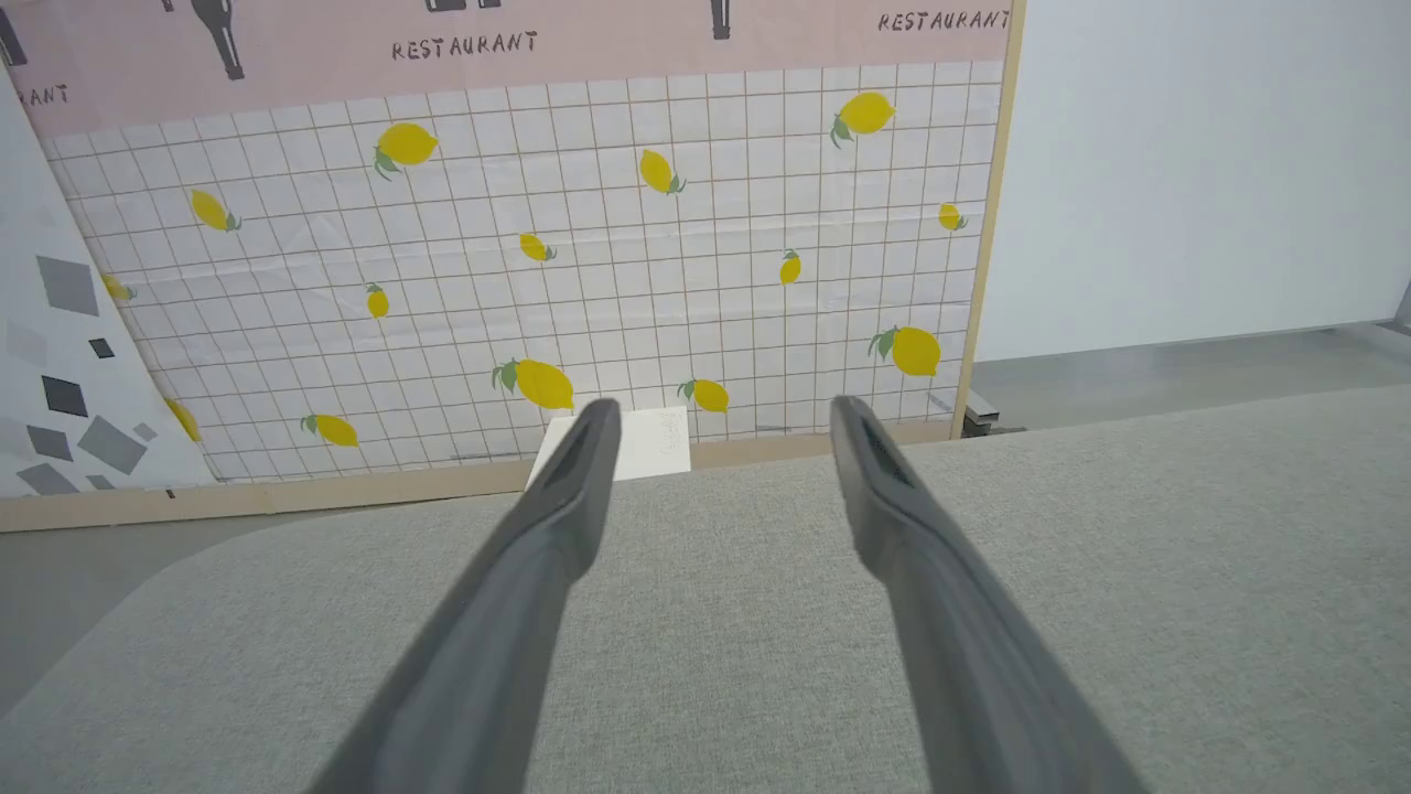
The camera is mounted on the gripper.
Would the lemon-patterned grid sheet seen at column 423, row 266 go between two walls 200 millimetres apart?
no
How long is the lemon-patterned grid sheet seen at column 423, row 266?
About 1245 millimetres.
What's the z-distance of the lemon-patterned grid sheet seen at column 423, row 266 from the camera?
It's 739 millimetres away.
